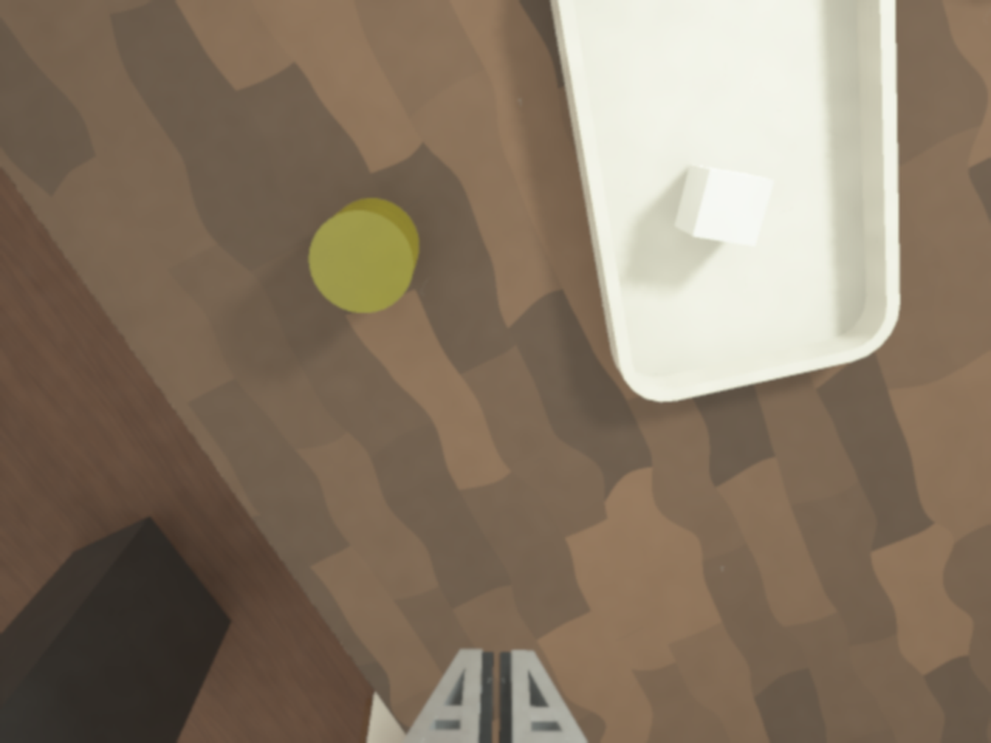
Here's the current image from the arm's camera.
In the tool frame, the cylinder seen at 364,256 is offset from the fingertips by 0.060 meters to the left, 0.023 meters up and 0.219 meters forward.
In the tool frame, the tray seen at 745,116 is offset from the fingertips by 0.119 meters to the right, 0.080 meters up and 0.274 meters forward.
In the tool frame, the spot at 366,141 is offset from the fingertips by 0.065 meters to the left, 0.069 meters up and 0.267 meters forward.
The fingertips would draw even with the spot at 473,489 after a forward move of 0.269 meters.
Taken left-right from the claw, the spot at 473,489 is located 0.016 meters to the left.
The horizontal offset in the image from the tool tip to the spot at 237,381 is 0.142 meters to the left.
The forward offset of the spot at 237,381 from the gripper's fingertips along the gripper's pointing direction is 0.262 meters.
